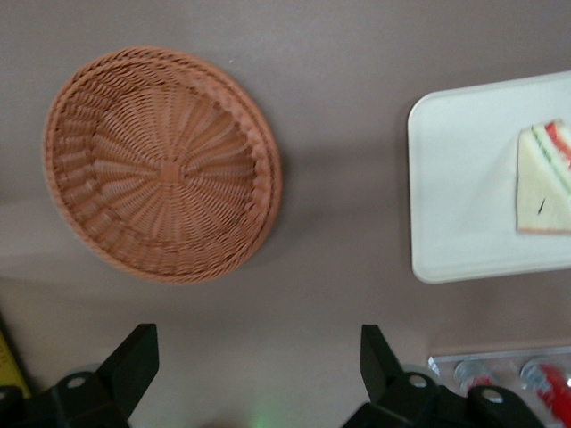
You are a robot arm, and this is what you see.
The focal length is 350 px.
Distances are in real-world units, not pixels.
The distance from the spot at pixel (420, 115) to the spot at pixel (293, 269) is 27.4 cm.
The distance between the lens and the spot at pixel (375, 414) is 8.3 cm.
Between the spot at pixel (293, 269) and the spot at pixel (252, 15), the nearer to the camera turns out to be the spot at pixel (252, 15).
